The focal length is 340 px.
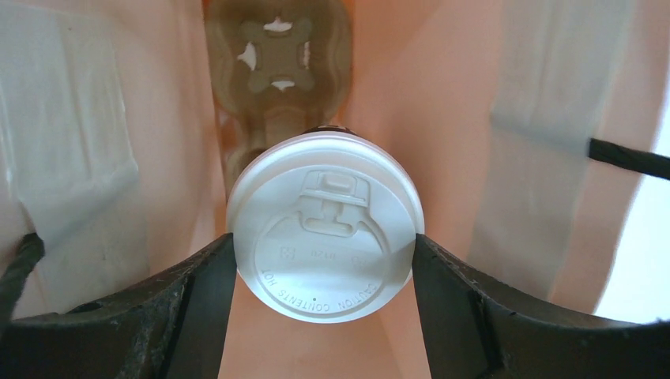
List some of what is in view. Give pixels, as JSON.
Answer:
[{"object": "orange bag", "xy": [442, 118]}]

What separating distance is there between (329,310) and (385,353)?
56 millimetres

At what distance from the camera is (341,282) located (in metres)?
0.148

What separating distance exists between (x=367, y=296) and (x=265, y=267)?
0.152 ft

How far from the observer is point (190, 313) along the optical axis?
0.092 metres

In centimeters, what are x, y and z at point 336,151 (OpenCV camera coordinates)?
(0.0, -1.5, 12.9)

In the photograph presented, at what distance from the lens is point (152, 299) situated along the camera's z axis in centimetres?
7.7

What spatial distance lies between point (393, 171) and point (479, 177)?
0.119 ft

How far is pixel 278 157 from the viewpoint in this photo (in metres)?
0.131

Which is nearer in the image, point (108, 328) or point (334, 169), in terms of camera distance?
point (108, 328)

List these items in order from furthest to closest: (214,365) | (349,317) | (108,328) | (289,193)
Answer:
(349,317) → (289,193) → (214,365) → (108,328)

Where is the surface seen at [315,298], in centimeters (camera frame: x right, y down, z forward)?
(-0.9, 4.7, 15.1)

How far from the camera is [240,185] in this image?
0.135 metres

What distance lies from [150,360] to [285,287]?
79mm

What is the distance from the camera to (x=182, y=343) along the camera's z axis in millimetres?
87

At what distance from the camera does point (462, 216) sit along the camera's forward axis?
0.146 metres

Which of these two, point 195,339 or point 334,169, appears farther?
point 334,169

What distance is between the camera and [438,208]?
0.155 m
